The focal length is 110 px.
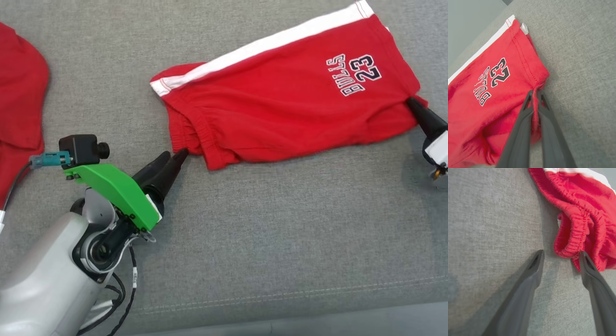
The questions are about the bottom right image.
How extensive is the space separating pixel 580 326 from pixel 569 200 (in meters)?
0.140

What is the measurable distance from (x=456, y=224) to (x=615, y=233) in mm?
132

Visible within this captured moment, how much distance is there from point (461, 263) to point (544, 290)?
2.52 inches

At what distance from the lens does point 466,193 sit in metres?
0.079

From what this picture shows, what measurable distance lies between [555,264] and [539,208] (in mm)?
56

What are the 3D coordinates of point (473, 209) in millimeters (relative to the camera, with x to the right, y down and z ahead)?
(-37, -28, 80)

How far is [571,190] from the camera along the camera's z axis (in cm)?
10.3

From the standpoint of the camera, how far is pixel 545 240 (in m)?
0.107

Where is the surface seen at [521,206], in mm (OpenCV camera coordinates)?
(-8, -38, 99)

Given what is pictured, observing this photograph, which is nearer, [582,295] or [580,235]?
[580,235]

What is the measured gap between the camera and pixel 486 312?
78mm

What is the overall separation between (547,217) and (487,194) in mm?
54

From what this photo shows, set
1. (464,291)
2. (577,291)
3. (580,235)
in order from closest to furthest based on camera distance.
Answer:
(464,291), (580,235), (577,291)

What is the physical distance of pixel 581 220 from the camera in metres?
0.093

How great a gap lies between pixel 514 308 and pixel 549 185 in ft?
0.349

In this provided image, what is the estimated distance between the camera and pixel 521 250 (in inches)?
3.68

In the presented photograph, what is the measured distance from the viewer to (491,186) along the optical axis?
88 mm

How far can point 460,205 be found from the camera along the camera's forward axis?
0.077m

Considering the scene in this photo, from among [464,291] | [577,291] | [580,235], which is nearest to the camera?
[464,291]

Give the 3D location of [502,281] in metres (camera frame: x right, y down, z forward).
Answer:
(-0.020, 0.021, 0.084)

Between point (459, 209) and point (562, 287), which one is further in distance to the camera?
point (562, 287)

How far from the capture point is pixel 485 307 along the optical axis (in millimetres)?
78

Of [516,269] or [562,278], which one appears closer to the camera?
[516,269]
